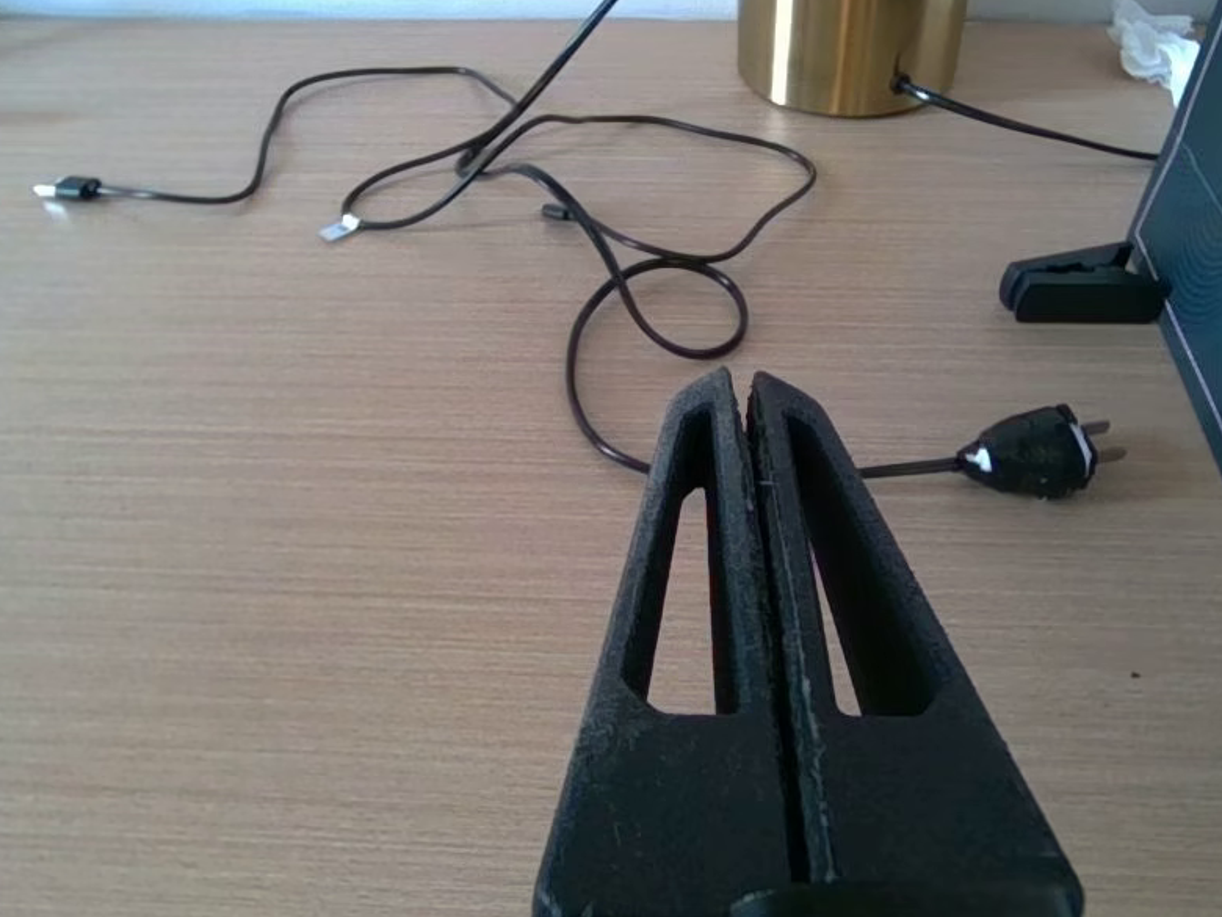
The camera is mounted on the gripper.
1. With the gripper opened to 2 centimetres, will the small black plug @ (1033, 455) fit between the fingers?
No
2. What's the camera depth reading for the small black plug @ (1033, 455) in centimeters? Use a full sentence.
From where the picture was taken, the small black plug @ (1033, 455) is about 33.2 centimetres away.
